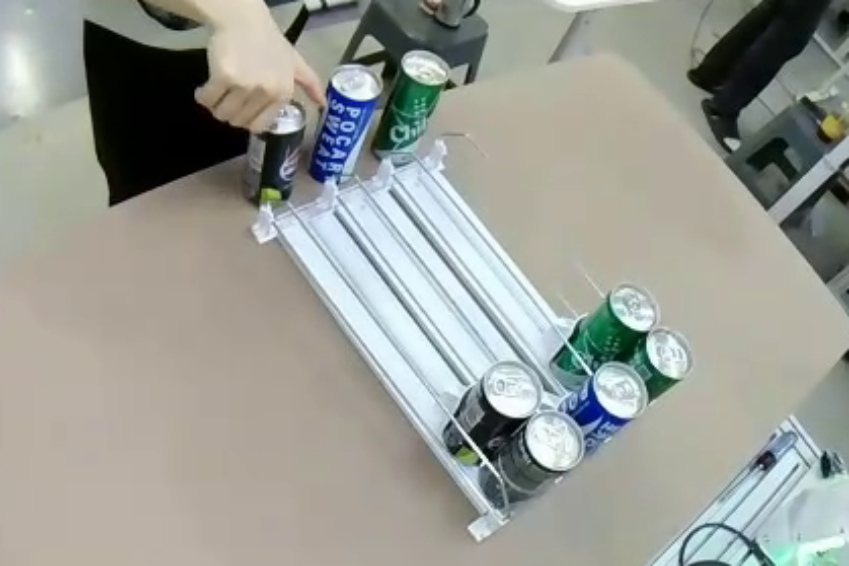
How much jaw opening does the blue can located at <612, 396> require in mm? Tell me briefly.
Somewhere near 66 mm.
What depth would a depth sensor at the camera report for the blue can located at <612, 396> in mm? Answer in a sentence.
The blue can located at <612, 396> sits about 605 mm away.
